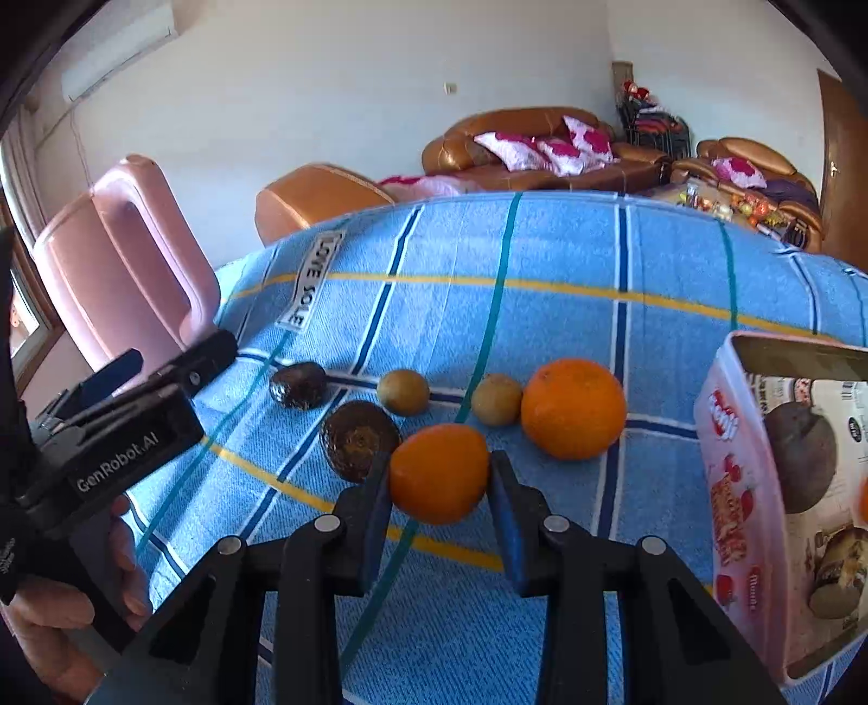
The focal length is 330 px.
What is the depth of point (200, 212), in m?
1.45
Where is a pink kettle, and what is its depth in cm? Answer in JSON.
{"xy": [158, 297], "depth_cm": 19.7}
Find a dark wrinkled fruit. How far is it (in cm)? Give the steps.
Location: (357, 431)
Opposite edges: (329, 465), (383, 410)
Apparent size = √((383 - 329)² + (465 - 410)²) = 77 px
Actual size ≈ 3.6 cm
Depth = focal length · actual size / apparent size = 330 · 3.6 / 77 = 15.4 cm
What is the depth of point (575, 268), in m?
0.19
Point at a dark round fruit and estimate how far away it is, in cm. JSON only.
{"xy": [297, 385], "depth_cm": 18.1}
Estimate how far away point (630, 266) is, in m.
0.17
